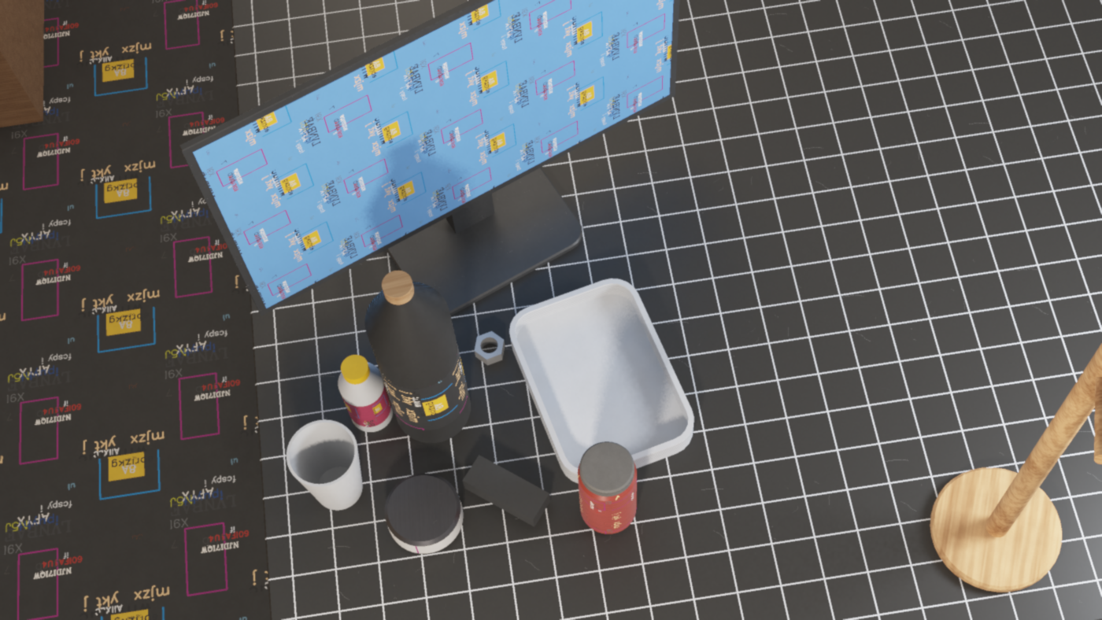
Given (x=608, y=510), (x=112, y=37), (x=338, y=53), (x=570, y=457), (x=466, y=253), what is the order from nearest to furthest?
(x=608, y=510) → (x=570, y=457) → (x=466, y=253) → (x=338, y=53) → (x=112, y=37)

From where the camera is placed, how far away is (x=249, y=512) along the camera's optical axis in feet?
8.618

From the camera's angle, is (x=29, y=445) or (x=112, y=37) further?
(x=112, y=37)

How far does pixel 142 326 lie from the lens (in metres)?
2.799

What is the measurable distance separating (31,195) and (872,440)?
186.5cm

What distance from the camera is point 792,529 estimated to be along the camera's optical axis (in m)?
1.685

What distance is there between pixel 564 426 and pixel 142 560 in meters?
1.145

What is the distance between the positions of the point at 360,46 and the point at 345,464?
59.4 cm

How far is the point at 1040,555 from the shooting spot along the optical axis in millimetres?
1645

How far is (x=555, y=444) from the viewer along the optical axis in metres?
1.711

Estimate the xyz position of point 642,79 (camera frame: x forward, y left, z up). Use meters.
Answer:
(1.790, -0.108, 0.271)

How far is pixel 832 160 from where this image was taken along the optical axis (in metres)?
1.897

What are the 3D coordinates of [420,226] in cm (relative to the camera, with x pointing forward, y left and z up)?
(178.5, 15.3, 9.7)

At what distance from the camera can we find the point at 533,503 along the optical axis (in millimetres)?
1685

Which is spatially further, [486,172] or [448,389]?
[486,172]

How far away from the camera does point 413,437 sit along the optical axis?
175.0cm

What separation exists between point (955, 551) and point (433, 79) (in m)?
0.755
